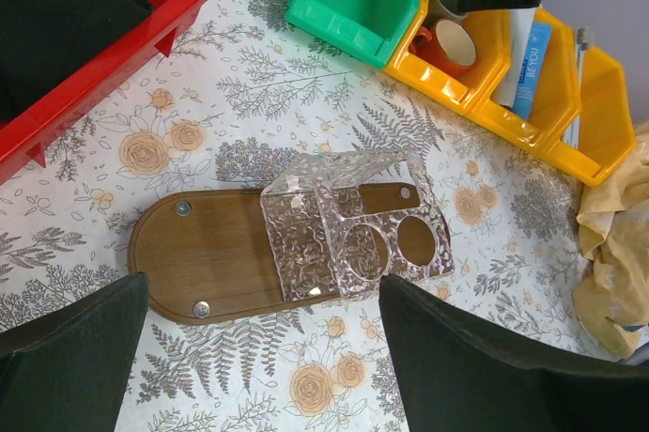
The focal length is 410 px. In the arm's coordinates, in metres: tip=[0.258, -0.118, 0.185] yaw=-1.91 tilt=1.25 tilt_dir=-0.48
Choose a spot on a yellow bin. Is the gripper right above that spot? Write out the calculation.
Yellow bin: pixel (463, 93)
Spot straight below the gripper: (183, 324)
Offset right in the picture ≈ 0.294 m
Offset up in the picture ≈ 0.271 m
Picture right, in the arm's axes = (cos(yaw), sin(yaw)) = (cos(-1.91), sin(-1.91)) = (-0.333, -0.943)
Picture up, in the arm's axes = (-sin(yaw), cos(yaw)) = (0.943, -0.333)
Move = offset right × picture right + offset up × picture up = 0.294 × (-0.333, -0.943) + 0.271 × (0.943, -0.333) = (0.158, -0.367) m
Target = tip + move = (0.258, -0.118) + (0.158, -0.367) = (0.416, -0.485) m
Length of the move = √(0.158² + (-0.367)²) = 0.400 m
Lined up (within 0.02 m)? 0.400 ≥ 0.02, so no
